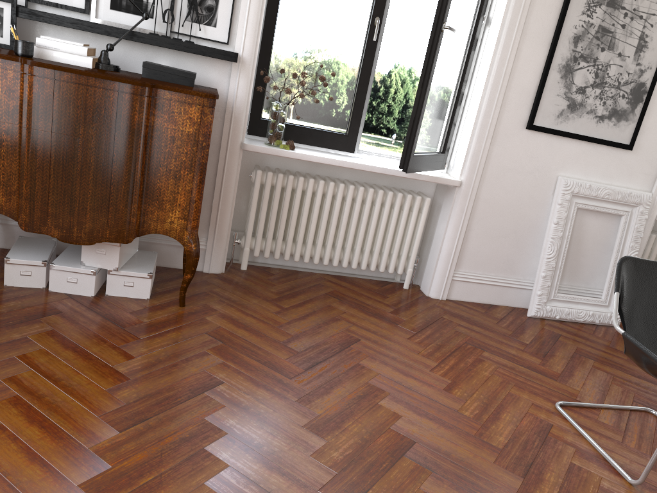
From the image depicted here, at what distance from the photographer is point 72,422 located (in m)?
2.14

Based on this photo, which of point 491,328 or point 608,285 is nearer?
point 491,328

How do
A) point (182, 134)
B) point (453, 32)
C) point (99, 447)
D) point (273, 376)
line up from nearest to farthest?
point (99, 447) < point (273, 376) < point (182, 134) < point (453, 32)

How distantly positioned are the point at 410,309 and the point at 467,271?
625mm

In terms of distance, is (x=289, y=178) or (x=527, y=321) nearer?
(x=289, y=178)

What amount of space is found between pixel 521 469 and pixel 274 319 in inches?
62.1

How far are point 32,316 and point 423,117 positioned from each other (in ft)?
8.27

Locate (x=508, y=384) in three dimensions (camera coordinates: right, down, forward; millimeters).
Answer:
(1005, 699, 3176)

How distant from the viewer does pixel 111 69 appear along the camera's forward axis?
9.98 feet

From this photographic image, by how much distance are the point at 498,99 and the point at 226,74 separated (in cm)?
182

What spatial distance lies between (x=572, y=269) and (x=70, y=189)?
11.9ft

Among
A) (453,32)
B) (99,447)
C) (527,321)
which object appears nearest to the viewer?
(99,447)

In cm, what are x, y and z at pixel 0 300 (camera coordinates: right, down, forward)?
(-169, 21, 293)

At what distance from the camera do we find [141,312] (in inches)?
123

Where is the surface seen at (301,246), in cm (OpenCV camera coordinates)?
(-19, -9, 409)

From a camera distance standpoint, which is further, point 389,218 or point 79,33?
point 389,218

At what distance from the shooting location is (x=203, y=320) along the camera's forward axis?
317 centimetres

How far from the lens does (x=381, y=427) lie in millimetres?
2523

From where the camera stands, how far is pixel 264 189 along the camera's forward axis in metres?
3.91

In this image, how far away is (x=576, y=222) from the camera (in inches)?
171

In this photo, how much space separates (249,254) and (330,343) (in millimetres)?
1322

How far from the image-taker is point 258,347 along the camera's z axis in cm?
300

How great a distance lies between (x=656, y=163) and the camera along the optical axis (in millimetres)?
4303
